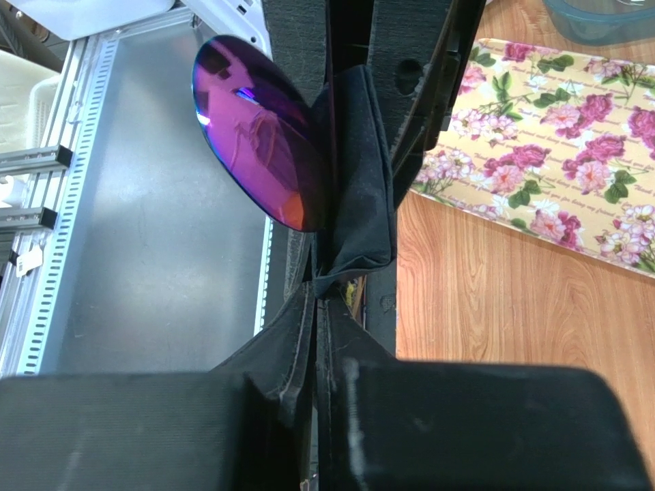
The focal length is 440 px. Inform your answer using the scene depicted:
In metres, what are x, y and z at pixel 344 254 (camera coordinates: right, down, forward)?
(0.005, 0.003, 0.132)

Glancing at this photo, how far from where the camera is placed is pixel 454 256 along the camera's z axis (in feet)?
1.57

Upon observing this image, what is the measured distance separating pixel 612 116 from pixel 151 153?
605mm

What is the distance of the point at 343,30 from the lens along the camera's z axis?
13.4 centimetres

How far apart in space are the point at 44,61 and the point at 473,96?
4.489ft

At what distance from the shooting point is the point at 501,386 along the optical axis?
0.109 ft

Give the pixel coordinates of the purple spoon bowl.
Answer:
[257,149]

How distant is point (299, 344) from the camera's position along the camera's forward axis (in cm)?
9.3

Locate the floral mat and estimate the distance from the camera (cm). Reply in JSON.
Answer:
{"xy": [601, 154], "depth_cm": 45.7}

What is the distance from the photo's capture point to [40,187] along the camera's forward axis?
0.72m

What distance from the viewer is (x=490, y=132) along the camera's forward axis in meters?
0.50

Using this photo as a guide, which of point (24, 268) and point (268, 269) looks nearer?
point (268, 269)

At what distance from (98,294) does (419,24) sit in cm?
62.7

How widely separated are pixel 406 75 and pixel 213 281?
0.48 metres

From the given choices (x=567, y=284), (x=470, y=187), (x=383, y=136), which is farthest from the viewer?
(x=470, y=187)

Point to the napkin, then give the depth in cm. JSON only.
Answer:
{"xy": [360, 174], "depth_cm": 12.8}

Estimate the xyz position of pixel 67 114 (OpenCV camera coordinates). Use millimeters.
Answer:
(-461, -231, 759)

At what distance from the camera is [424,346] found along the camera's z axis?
46.2cm

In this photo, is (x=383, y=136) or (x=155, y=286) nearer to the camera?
(x=383, y=136)

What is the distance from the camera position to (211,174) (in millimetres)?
617
